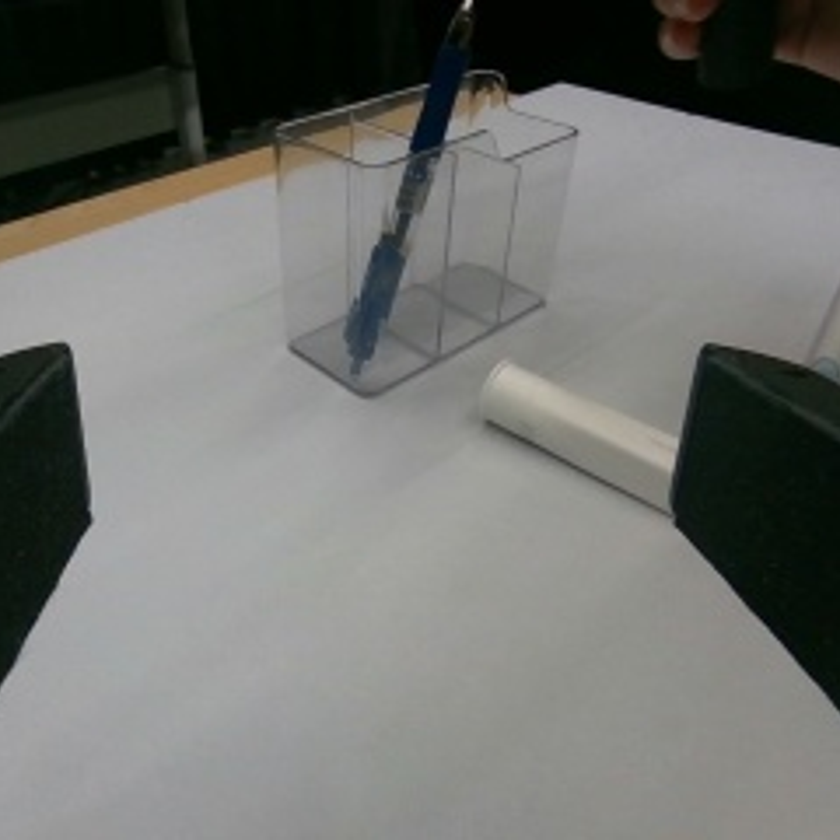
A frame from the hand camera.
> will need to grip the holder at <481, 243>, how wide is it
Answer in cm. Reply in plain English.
For the holder at <481, 243>, the width is 13.4 centimetres.
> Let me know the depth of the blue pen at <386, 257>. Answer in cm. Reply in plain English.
From the viewpoint of this photo, the blue pen at <386, 257> is 29.2 centimetres away.
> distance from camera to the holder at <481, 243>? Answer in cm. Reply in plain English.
The camera sees the holder at <481, 243> at a depth of 32.3 centimetres.
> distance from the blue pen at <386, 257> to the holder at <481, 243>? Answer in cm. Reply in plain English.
As the crow flies, the blue pen at <386, 257> to the holder at <481, 243> is 5.4 centimetres.
